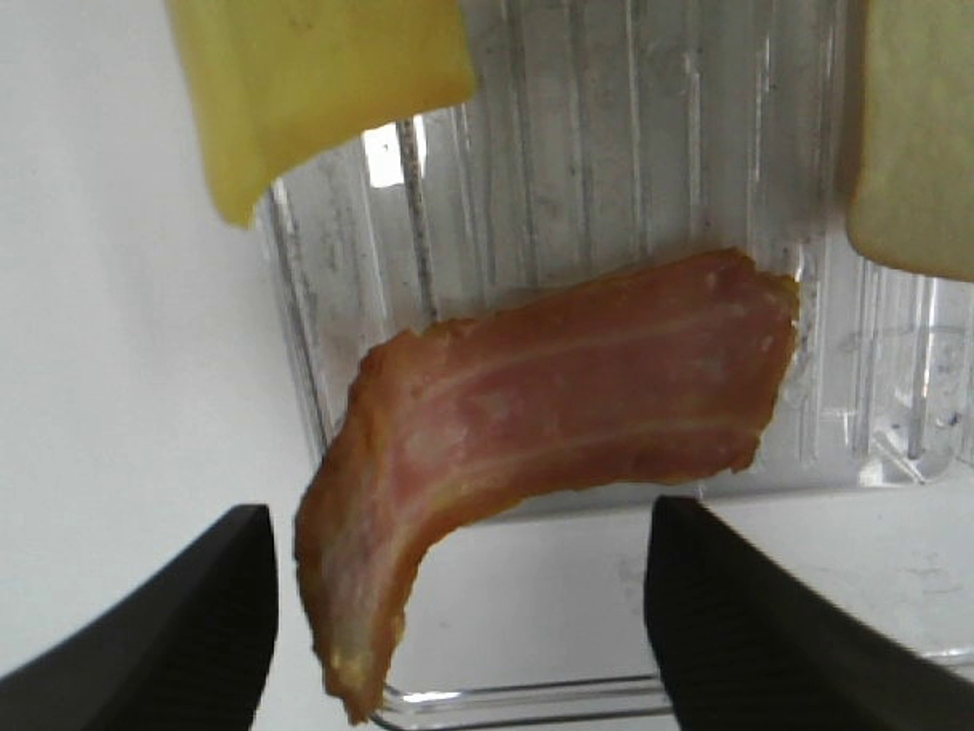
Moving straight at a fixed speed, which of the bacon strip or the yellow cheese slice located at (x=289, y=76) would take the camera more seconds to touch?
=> The bacon strip
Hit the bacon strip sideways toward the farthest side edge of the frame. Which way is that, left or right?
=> Left
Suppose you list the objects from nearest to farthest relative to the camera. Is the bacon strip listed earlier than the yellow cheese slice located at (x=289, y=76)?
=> No
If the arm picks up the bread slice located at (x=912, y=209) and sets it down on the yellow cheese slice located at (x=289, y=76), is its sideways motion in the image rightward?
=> No
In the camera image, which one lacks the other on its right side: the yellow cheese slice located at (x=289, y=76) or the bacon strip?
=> The bacon strip
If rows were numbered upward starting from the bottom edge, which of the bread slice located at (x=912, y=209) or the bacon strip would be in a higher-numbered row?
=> The bread slice
